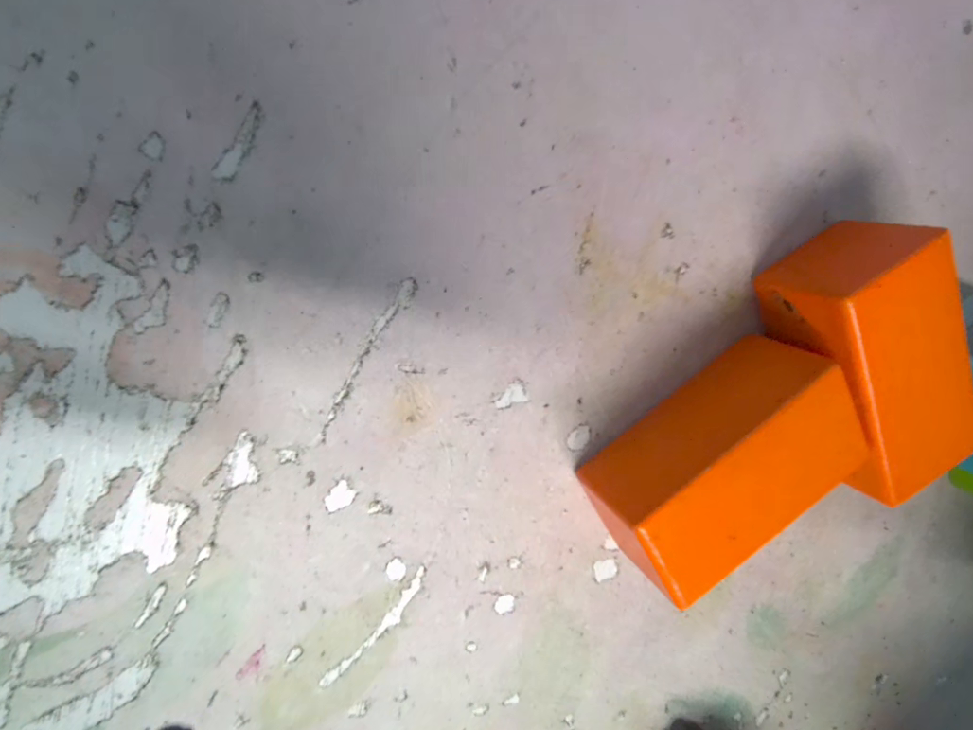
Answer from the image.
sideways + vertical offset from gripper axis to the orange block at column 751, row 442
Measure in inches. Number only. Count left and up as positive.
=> [-2.8, +0.3]
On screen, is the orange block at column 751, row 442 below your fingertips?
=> no
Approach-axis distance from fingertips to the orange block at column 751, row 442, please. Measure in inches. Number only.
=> 2.2
